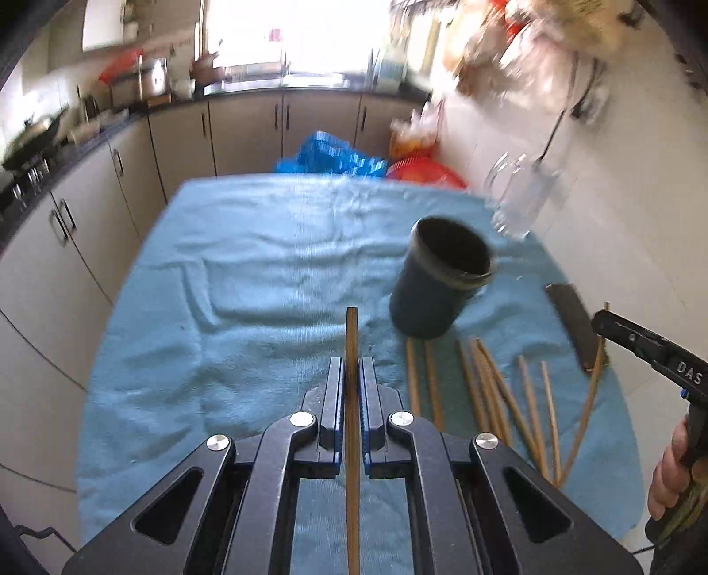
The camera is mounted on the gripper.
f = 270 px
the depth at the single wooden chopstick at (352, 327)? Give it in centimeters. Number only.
14.0

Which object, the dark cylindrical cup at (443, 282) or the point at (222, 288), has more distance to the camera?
point at (222, 288)

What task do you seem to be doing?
I seem to be picking up thin wooden sticks, perhaps to put them in the dark cup.

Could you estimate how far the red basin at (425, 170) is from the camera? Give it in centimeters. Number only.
84.9

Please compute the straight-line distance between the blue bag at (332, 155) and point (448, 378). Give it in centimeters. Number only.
70.8

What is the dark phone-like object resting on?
It is resting on the blue cloth covering the table.

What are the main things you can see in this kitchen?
Table with blue cloth, dark cup, wooden sticks, glass mug, dark phone-like object, cabinets, plastic bags, pots

